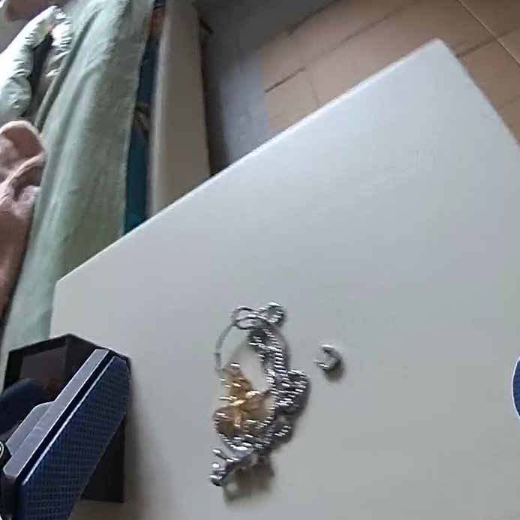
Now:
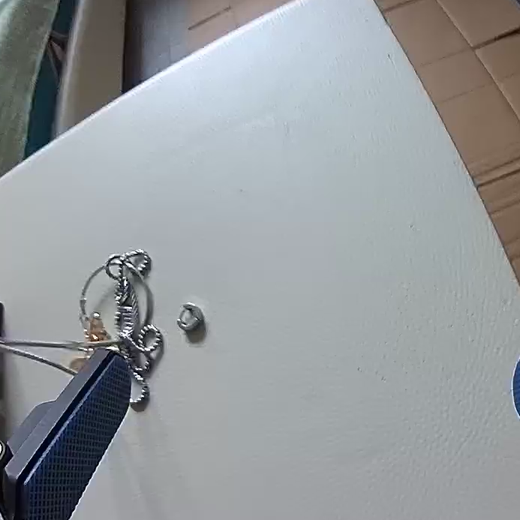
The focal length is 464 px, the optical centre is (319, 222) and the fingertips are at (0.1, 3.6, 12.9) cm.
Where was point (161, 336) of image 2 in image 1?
[307, 379]
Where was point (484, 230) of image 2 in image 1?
out of view
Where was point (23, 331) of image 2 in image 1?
[154, 384]
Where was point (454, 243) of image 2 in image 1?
out of view
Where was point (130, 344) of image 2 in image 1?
[277, 388]
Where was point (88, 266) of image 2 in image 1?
[220, 321]
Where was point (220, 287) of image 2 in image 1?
[358, 330]
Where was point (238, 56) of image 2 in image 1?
[345, 122]
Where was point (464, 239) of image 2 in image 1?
out of view
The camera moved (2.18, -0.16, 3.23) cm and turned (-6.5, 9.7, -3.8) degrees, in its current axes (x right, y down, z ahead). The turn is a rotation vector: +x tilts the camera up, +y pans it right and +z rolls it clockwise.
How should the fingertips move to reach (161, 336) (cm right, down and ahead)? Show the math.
In image 1: (307, 379)
Lens distortion: too large to triangulate
Estimated depth ≈ 21.7 cm
Right of the camera ≈ -7.9 cm
Down from the camera ≈ 5.7 cm
Offset = (right, down, depth) − fingertips = (-7.9, 5.7, 21.7) − (0.1, 3.6, 12.9) = (-8.0, 2.1, 8.8) cm
Is that point where the fingertips would close? no
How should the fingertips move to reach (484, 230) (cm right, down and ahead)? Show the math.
In image 1: out of view, so can't triangulate
Estimated depth ≈ 17.8 cm
Right of the camera ≈ 6.6 cm
Down from the camera ≈ 0.3 cm
Offset = (right, down, depth) − fingertips = (6.6, 0.3, 17.8) − (0.1, 3.6, 12.9) = (6.5, -3.3, 4.9) cm
Is that point where the fingertips would close? no
